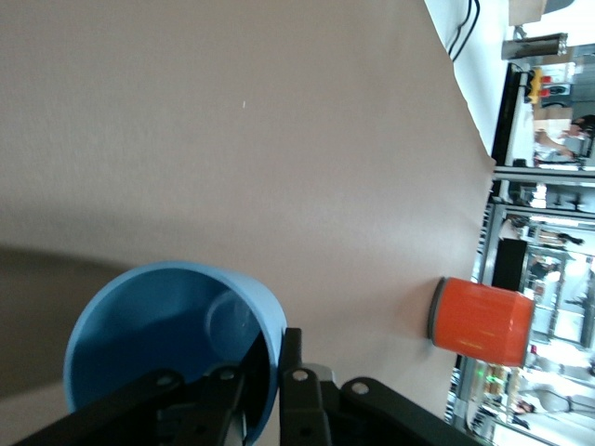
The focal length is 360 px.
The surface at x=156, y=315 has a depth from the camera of 17 cm.
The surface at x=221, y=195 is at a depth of 27 cm.
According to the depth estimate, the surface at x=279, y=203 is 33 cm from the camera.
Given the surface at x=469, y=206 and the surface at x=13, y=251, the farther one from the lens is the surface at x=469, y=206.
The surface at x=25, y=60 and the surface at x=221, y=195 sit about 14 cm from each other.
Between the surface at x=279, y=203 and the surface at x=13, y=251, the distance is 20 cm.
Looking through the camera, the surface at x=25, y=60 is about 16 cm away.
